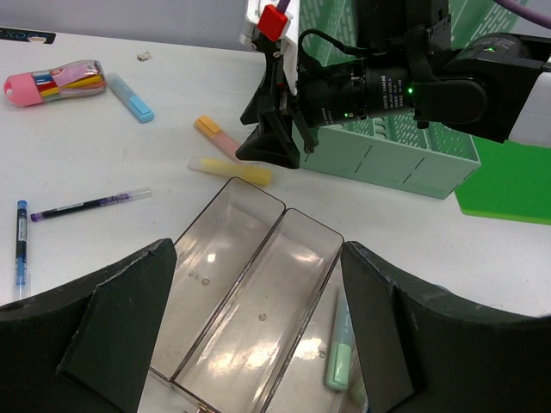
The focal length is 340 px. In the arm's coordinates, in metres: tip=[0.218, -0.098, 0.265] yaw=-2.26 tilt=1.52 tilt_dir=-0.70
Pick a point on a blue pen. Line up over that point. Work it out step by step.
Blue pen: pixel (20, 241)
Where the gripper would land: (211, 367)
Gap right in the picture ≈ -0.229 m
Gap up in the picture ≈ 0.119 m
Picture right, in the arm's axes = (cos(yaw), sin(yaw)) = (cos(-2.26), sin(-2.26)) = (-0.636, -0.772)
Picture up, in the arm's axes = (-sin(yaw), cos(yaw)) = (0.772, -0.636)
Move = gap right × picture right + gap up × picture up = -0.229 × (-0.636, -0.772) + 0.119 × (0.772, -0.636) = (0.238, 0.101) m
Goal = tip + move = (0.218, -0.098) + (0.238, 0.101) = (0.456, 0.003) m
Distance to move = √(0.238² + 0.101²) = 0.259 m
Lined up before the move (within 0.02 m)? 0.259 ≥ 0.02, so no
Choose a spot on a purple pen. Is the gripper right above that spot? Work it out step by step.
Purple pen: pixel (85, 205)
Where the gripper would land: (211, 367)
Gap right in the picture ≈ -0.177 m
Gap up in the picture ≈ 0.178 m
Picture right, in the arm's axes = (cos(yaw), sin(yaw)) = (cos(-2.26), sin(-2.26)) = (-0.636, -0.772)
Picture up, in the arm's axes = (-sin(yaw), cos(yaw)) = (0.772, -0.636)
Move = gap right × picture right + gap up × picture up = -0.177 × (-0.636, -0.772) + 0.178 × (0.772, -0.636) = (0.250, 0.023) m
Goal = tip + move = (0.218, -0.098) + (0.250, 0.023) = (0.468, -0.075) m
Distance to move = √(0.250² + 0.023²) = 0.251 m
Lined up (within 0.02 m)? 0.251 ≥ 0.02, so no
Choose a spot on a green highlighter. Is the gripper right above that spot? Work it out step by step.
Green highlighter: pixel (338, 366)
Where the gripper would land: (211, 367)
Gap right in the picture ≈ 0.133 m
Gap up in the picture ≈ 0.005 m
Picture right, in the arm's axes = (cos(yaw), sin(yaw)) = (cos(-2.26), sin(-2.26)) = (-0.636, -0.772)
Picture up, in the arm's axes = (-sin(yaw), cos(yaw)) = (0.772, -0.636)
Move = gap right × picture right + gap up × picture up = 0.133 × (-0.636, -0.772) + 0.005 × (0.772, -0.636) = (-0.081, -0.106) m
Goal = tip + move = (0.218, -0.098) + (-0.081, -0.106) = (0.137, -0.204) m
Distance to move = √((-0.081)² + (-0.106)²) = 0.133 m
Lined up (within 0.02 m)? 0.133 ≥ 0.02, so no
